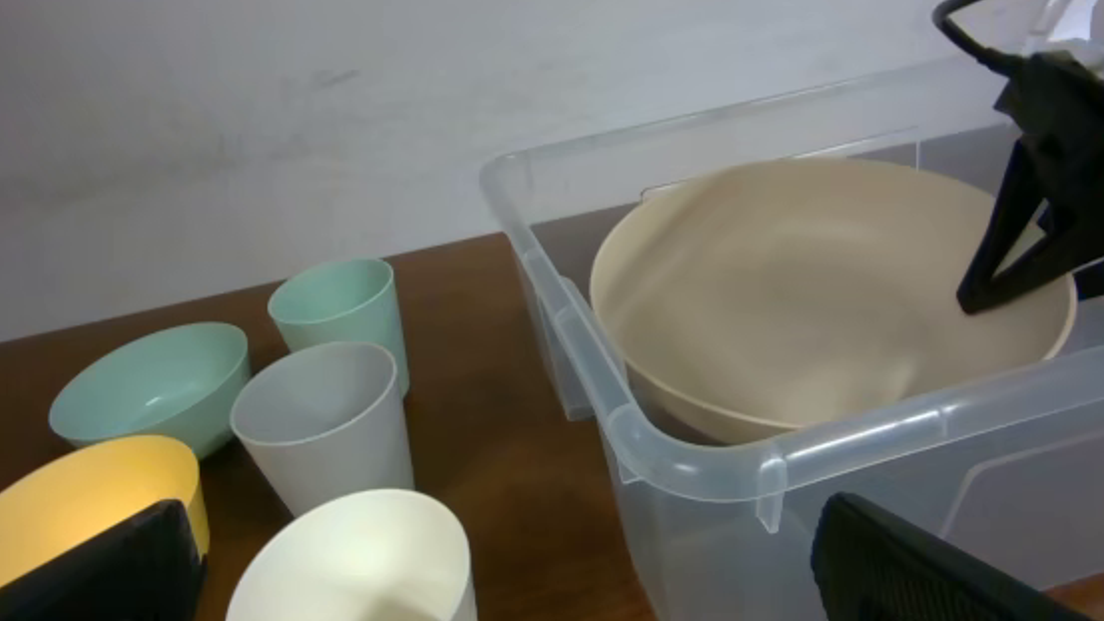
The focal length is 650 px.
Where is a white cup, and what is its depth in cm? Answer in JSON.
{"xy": [318, 410], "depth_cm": 33.2}
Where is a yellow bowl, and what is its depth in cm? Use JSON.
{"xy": [114, 478], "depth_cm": 34.0}
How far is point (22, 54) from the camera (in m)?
0.51
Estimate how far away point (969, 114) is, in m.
0.42
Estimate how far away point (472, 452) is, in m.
0.37
